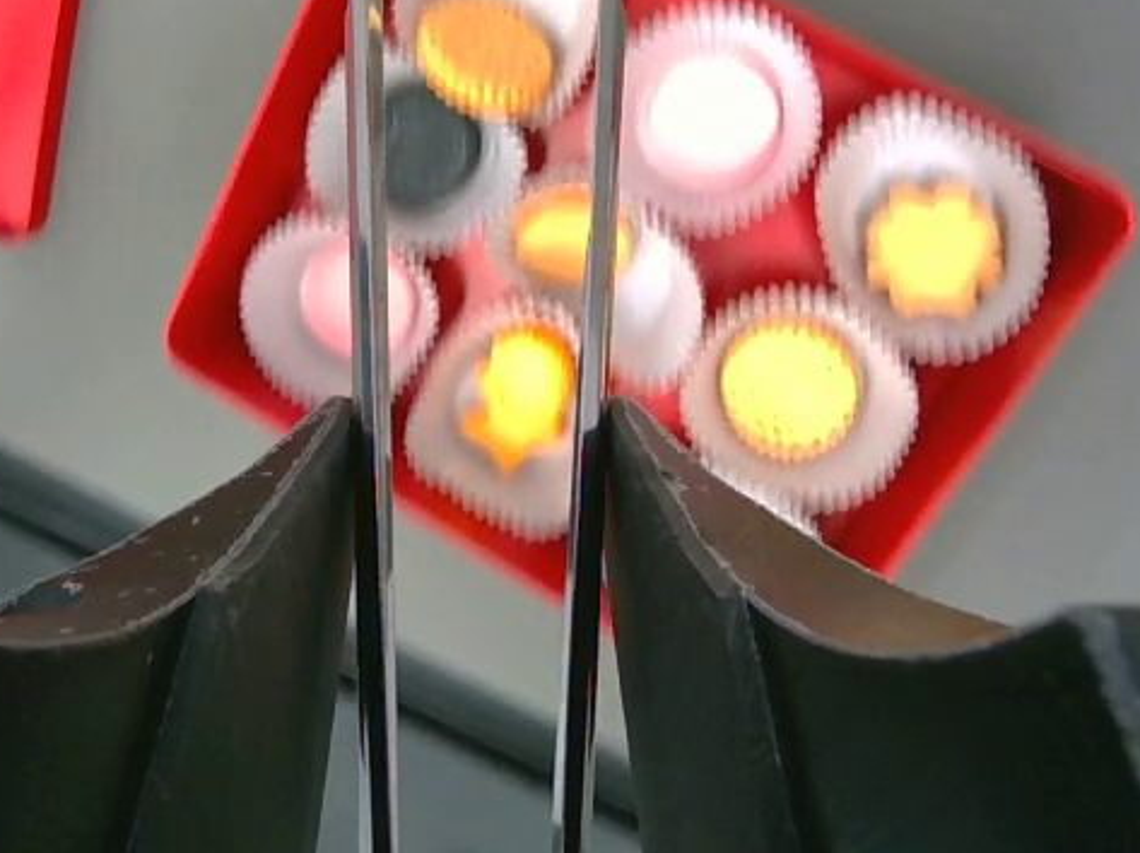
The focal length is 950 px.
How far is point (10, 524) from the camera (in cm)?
43.7
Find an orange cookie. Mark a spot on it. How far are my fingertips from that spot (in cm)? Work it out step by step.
Where the fingertips would meet: pixel (479, 415), depth ~ 14.9 cm
Orange cookie: pixel (485, 56), depth ~ 31.7 cm
Ahead = object depth - fingertip depth = 31.7 - 14.9 = 16.8 cm
Right of the fingertips ~ -0.2 cm
Down from the fingertips ~ -9.7 cm
Total distance = sqrt(ahead**2 + right**2 + down**2) = sqrt(16.8**2 + (-0.2)**2 + (-9.7)**2) = 19.4 cm
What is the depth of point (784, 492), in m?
0.33
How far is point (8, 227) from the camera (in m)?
0.41
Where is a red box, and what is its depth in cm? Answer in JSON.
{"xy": [967, 398], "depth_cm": 30.6}
